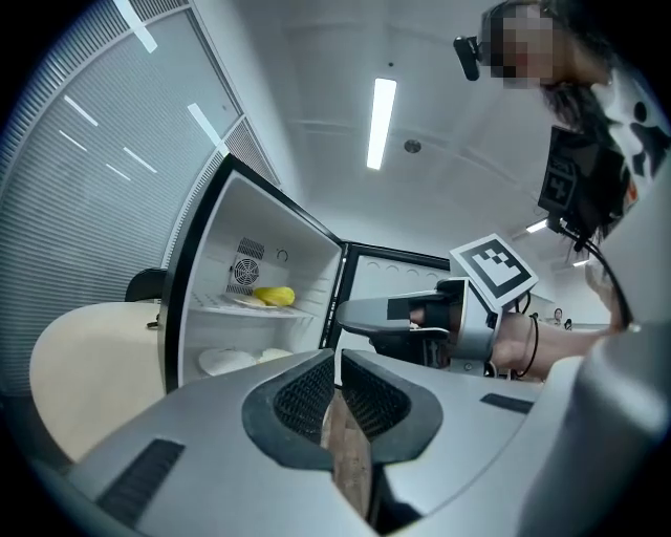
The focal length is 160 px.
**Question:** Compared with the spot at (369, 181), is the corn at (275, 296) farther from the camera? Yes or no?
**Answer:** No.

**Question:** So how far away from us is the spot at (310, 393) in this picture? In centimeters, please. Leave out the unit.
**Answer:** 7.6

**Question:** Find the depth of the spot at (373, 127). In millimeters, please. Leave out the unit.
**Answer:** 1373

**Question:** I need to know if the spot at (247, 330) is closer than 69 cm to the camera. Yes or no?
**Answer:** Yes.

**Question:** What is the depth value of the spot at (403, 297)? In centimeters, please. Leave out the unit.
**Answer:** 12.4

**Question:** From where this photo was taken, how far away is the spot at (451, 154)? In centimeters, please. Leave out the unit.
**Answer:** 185.3

